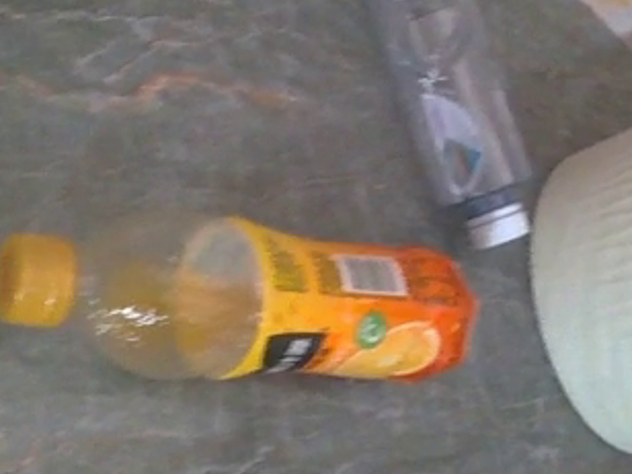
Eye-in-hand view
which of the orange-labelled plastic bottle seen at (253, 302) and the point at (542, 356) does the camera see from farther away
The point at (542, 356)
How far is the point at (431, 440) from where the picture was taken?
417 millimeters
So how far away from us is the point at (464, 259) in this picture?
472 millimeters
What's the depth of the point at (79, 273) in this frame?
269 millimeters
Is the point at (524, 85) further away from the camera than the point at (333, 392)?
Yes
